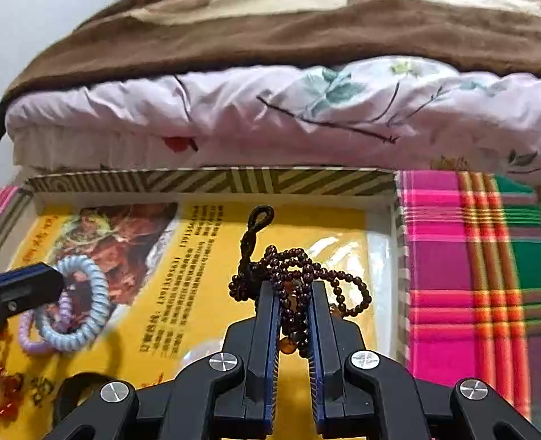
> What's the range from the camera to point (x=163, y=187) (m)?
0.248
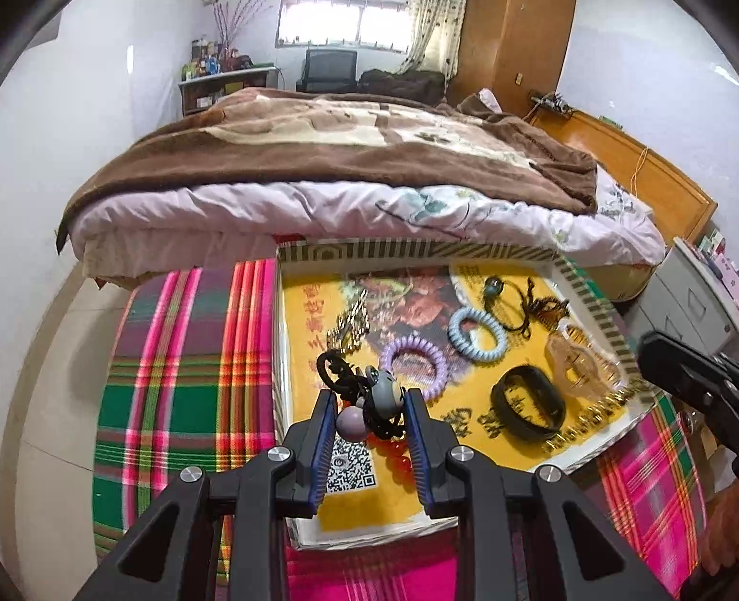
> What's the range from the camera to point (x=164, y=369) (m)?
0.186
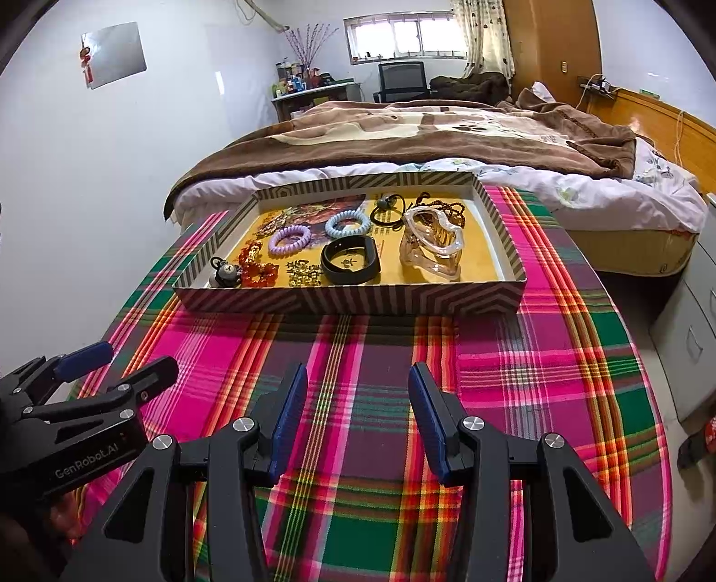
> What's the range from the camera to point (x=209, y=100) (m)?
1.424
